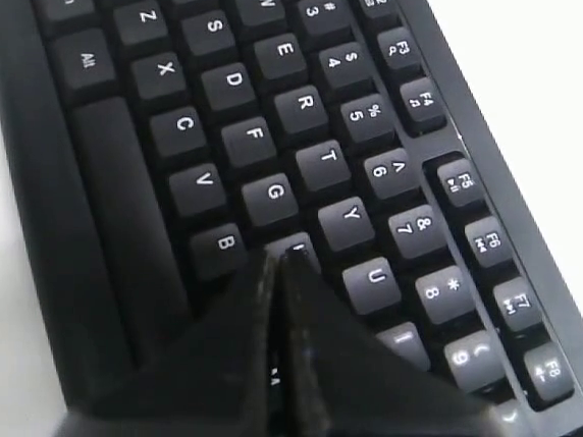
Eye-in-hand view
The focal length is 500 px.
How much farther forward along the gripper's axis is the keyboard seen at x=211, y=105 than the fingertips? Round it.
The keyboard seen at x=211, y=105 is 5 cm ahead.
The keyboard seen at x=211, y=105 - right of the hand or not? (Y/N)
N
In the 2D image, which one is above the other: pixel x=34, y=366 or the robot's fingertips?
The robot's fingertips appear above pixel x=34, y=366 in the 2D image.
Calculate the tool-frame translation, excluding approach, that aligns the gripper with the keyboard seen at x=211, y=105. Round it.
Move the gripper 2 cm left and 4 cm up.
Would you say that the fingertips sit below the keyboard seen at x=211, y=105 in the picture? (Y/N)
Y.
